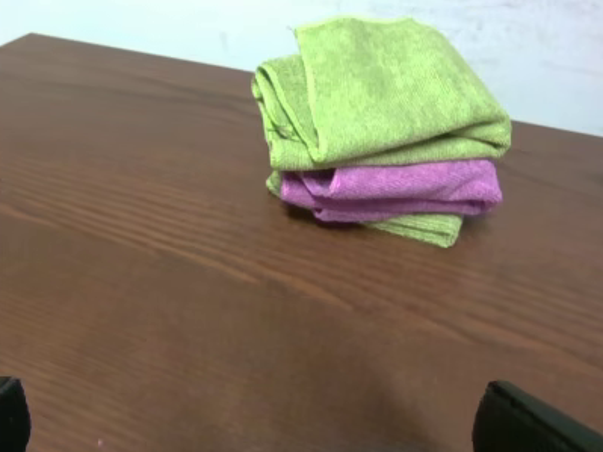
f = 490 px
Input: For alignment with the lime-green cloth at pixel <432, 229>, is a rightward move of the end effector required?
Output: yes
Input: whats the distance to the pink-purple cloth at pixel <366, 192> from the gripper fingers
Output: 24.9cm
Input: How far ahead of your fingertips is the lime-green cloth at pixel <432, 229>, counting only the way the gripper faces?
Output: 25.4cm
